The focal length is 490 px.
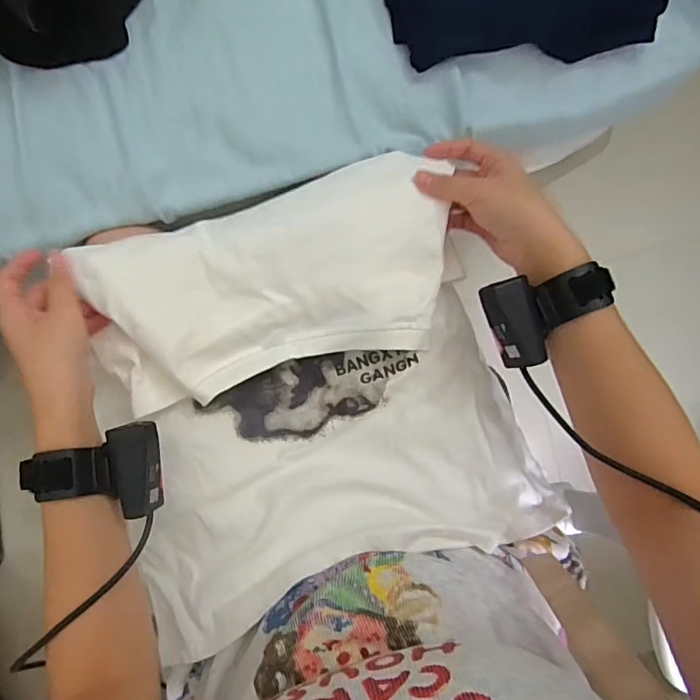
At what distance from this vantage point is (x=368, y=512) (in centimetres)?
42.0

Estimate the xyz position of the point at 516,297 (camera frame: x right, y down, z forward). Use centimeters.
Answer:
(12.4, -3.8, 38.8)

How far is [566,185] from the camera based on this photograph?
4.687ft

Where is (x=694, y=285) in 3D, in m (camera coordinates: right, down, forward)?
(0.861, -0.155, 1.326)

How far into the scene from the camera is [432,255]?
1.407ft

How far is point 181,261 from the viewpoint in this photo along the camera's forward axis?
0.412 meters

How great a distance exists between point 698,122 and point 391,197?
111.1 cm

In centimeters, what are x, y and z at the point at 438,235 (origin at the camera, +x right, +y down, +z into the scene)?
(7.3, -9.6, 43.2)

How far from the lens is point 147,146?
1.427 feet

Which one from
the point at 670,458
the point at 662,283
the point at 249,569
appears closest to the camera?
the point at 670,458

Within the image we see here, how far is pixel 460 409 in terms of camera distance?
0.445 meters

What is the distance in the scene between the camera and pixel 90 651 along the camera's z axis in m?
0.318

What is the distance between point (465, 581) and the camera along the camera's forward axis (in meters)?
0.371

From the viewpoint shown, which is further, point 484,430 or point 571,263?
point 484,430

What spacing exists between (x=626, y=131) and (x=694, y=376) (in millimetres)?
658

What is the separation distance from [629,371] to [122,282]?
16.03 inches

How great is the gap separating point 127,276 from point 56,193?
11.1cm

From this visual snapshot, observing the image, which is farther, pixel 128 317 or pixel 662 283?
pixel 662 283

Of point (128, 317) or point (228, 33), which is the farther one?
point (228, 33)

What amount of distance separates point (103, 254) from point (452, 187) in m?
0.296

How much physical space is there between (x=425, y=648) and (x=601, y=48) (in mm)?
543

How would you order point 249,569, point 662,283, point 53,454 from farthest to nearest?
point 662,283 → point 249,569 → point 53,454

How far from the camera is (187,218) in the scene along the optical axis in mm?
458
